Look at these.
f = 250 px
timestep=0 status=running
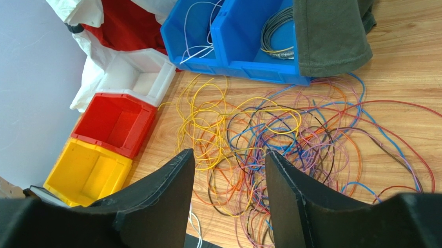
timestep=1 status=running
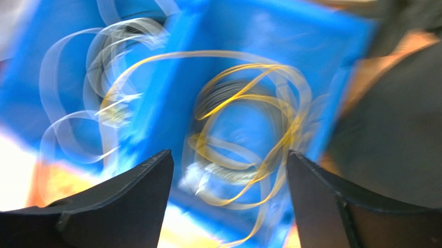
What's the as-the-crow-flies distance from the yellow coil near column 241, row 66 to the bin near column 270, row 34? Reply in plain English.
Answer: The yellow coil near column 241, row 66 and the bin near column 270, row 34 sit about 6.9 cm from each other.
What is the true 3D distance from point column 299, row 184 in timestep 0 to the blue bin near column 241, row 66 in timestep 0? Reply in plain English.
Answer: Measured point to point, point column 299, row 184 in timestep 0 and the blue bin near column 241, row 66 in timestep 0 are 35.9 cm apart.
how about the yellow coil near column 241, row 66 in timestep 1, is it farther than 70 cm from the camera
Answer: no
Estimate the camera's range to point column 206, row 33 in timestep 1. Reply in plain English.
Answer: Point column 206, row 33 in timestep 1 lies at roughly 24.8 cm from the camera.
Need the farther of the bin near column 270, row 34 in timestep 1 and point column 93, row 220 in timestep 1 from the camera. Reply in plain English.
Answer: Between the bin near column 270, row 34 in timestep 1 and point column 93, row 220 in timestep 1, the more distant from the lens is the bin near column 270, row 34 in timestep 1.
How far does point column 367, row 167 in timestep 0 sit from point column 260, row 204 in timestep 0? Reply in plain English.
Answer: As the crow flies, point column 260, row 204 in timestep 0 to point column 367, row 167 in timestep 0 is 14.9 cm.
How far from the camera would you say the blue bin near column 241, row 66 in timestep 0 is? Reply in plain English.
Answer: The camera is separated from the blue bin near column 241, row 66 in timestep 0 by 42.8 cm.
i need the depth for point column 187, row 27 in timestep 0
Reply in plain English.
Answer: From where the picture was taken, point column 187, row 27 in timestep 0 is about 55.3 cm away.
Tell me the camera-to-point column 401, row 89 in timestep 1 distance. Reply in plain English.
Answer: The camera sees point column 401, row 89 in timestep 1 at a depth of 19.9 cm.
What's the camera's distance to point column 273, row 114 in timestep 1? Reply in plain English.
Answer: In camera coordinates, point column 273, row 114 in timestep 1 has a depth of 31.3 cm.
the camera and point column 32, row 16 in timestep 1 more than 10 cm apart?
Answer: yes
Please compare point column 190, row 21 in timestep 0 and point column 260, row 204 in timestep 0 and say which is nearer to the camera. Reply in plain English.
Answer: From the camera's viewpoint, the closer of point column 190, row 21 in timestep 0 and point column 260, row 204 in timestep 0 is point column 260, row 204 in timestep 0.
